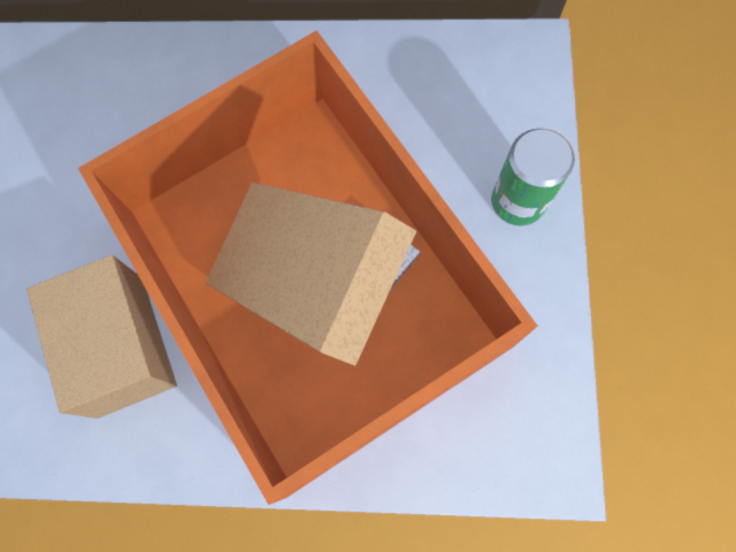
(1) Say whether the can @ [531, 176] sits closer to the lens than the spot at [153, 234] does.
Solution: Yes.
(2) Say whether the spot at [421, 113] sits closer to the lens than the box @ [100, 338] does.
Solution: No.
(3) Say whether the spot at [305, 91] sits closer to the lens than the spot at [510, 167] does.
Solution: No.
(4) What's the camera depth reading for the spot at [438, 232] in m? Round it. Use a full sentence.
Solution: From the lens, the spot at [438, 232] is about 0.70 m away.
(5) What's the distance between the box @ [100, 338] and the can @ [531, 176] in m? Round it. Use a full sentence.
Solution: The distance of the box @ [100, 338] from the can @ [531, 176] is about 0.47 m.
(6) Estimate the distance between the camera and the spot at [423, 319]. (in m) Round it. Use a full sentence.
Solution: The estimated depth of the spot at [423, 319] from the camera is 0.74 m.
